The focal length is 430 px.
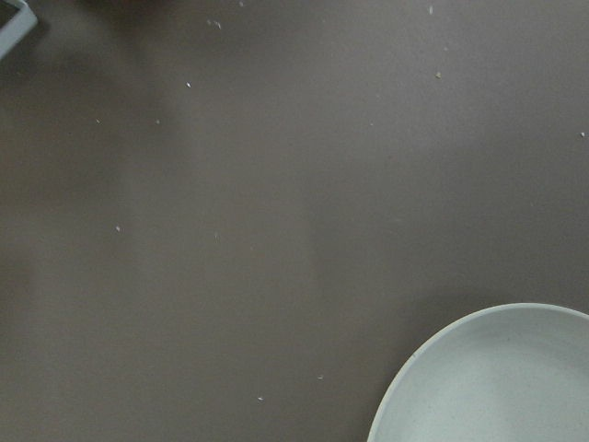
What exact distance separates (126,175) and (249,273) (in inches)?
3.80

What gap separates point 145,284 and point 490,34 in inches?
11.72

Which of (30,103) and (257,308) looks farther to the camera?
(30,103)

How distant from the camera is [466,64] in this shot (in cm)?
30.7

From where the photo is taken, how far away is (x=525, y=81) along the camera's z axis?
0.308 meters

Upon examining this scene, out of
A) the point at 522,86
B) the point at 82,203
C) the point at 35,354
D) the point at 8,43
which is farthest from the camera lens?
the point at 522,86

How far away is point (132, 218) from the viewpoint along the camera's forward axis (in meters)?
0.254

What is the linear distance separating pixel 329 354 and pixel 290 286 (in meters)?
0.044

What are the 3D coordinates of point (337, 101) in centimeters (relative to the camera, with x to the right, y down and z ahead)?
(2.9, -8.2, 28.9)

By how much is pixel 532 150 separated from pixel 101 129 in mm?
285

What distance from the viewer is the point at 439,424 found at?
234 mm

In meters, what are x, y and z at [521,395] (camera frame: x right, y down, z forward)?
(0.128, 0.097, 0.241)

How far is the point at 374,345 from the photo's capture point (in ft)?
0.808

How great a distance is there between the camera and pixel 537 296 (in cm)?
26.4

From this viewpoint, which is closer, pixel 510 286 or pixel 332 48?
pixel 510 286

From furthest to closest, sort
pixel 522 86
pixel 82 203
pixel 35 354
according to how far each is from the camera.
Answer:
pixel 522 86 > pixel 82 203 > pixel 35 354

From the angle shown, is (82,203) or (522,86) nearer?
(82,203)

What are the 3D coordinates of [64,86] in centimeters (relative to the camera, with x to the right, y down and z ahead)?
(-14.8, -8.8, 27.5)

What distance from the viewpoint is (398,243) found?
0.869 feet

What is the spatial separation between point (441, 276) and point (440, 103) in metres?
0.121

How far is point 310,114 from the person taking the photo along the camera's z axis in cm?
28.4

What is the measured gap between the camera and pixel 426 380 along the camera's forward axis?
0.764 ft

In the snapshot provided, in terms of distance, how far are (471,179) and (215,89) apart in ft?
0.587
